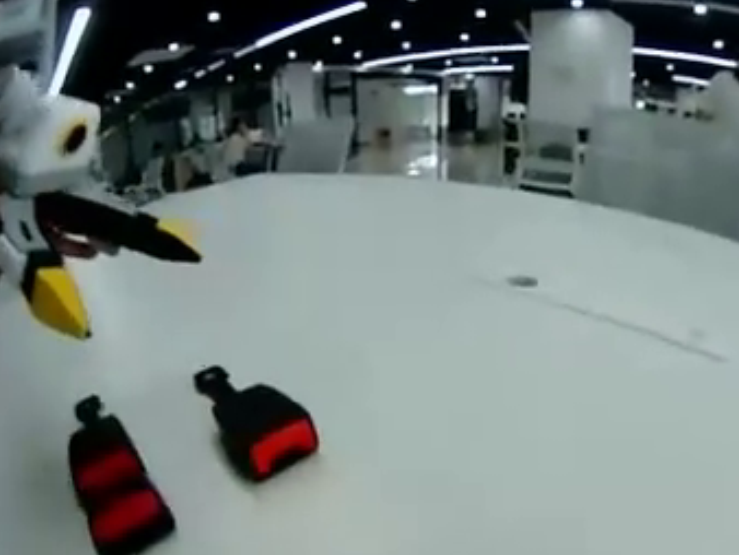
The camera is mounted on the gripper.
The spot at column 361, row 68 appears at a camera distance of 609.8 centimeters.
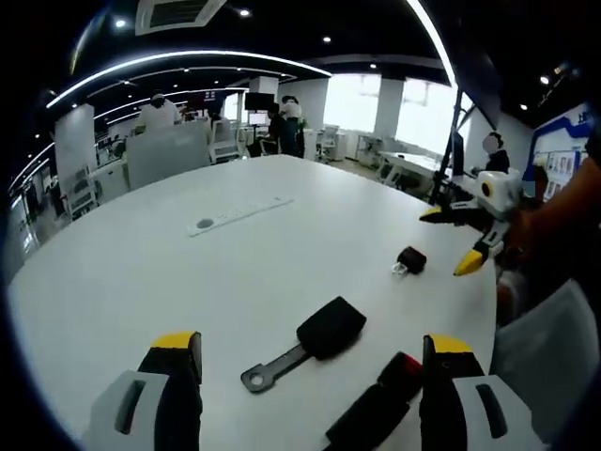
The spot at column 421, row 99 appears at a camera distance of 318.9 centimeters.
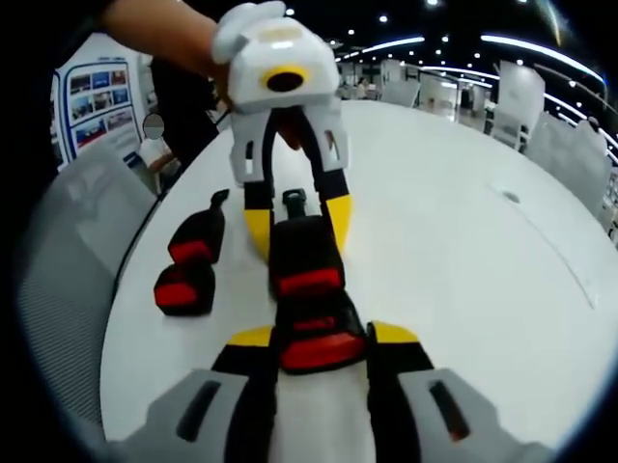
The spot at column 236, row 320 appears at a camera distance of 13.5 centimeters.
